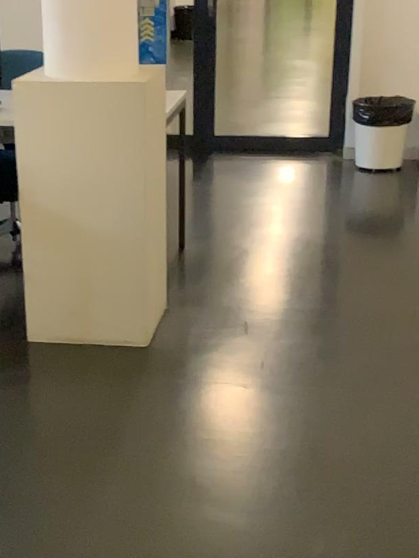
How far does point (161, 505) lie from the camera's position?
2943 mm

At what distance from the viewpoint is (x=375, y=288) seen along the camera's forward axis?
470 cm

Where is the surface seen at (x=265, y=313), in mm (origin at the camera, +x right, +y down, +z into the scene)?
(220, 139, 4404)

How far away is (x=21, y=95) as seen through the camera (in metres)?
3.91

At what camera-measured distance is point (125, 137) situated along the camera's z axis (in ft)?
12.7

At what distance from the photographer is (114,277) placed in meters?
4.01

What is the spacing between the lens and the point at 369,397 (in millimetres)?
3633

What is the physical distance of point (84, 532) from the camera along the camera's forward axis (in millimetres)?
2809

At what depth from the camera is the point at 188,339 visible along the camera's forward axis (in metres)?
4.14

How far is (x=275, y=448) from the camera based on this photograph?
3.27 m
